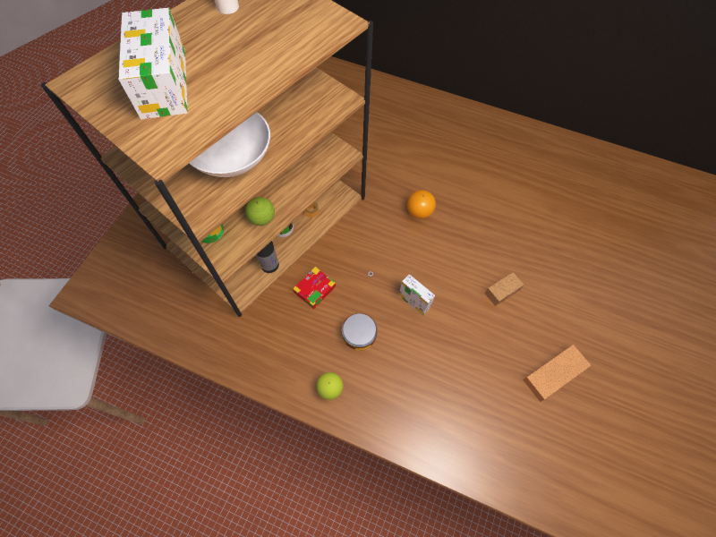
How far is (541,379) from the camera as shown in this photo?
103.8 centimetres

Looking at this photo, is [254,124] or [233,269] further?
[233,269]

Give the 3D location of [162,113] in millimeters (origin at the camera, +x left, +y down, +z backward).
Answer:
(299, -237, -698)

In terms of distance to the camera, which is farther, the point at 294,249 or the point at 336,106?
the point at 294,249

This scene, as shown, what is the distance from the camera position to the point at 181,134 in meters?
0.689

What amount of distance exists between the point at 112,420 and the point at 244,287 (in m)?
1.101

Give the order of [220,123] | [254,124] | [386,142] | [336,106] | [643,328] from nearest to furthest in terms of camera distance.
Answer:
[220,123] → [254,124] → [336,106] → [643,328] → [386,142]

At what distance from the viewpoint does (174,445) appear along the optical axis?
69.80 inches

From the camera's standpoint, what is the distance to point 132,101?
2.197 ft

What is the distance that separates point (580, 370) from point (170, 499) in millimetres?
1497

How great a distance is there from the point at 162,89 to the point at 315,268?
23.09 inches

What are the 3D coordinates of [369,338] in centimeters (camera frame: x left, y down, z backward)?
(-2.6, 16.4, -106.9)

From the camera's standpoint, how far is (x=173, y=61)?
2.193 ft

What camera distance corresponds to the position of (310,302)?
1.117 meters

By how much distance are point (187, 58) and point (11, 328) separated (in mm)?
1248

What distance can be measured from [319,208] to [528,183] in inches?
23.86

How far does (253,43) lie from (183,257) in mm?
607

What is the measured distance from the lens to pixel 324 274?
1.151 m

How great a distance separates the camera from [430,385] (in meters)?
1.058

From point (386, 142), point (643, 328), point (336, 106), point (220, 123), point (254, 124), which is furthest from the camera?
point (386, 142)

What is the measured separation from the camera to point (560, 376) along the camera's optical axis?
1.042 meters

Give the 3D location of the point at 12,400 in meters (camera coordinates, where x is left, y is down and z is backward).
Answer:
(1.055, 0.403, -1.394)

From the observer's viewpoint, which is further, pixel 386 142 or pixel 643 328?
pixel 386 142
